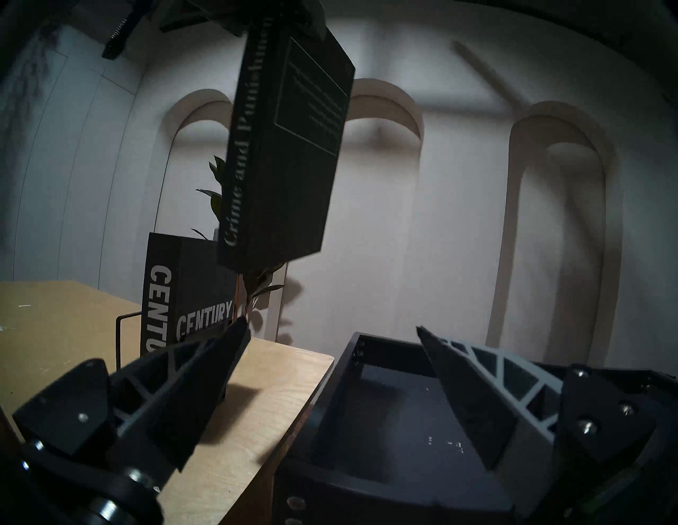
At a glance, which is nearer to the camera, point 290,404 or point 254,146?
point 254,146

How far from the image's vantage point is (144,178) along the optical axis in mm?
1905

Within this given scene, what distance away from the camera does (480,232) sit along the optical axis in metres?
1.36

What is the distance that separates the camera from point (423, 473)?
216mm

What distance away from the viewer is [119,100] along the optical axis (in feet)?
5.97

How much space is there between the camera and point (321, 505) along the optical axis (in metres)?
0.13

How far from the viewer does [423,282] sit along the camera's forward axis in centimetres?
142.3

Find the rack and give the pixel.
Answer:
(118,337)

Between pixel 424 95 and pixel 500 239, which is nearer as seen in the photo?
pixel 500 239

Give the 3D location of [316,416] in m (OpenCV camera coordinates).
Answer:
(-0.015, 0.127, 0.203)

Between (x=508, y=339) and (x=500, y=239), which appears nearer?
(x=500, y=239)

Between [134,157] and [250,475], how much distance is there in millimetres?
2596

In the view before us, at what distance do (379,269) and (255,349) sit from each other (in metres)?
1.15

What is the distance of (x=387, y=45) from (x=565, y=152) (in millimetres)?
1381

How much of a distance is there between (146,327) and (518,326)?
1.82 meters

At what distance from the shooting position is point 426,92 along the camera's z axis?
1.46 m

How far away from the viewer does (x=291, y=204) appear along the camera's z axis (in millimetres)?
283

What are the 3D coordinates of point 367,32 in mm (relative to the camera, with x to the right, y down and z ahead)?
(219, -1591, 1553)
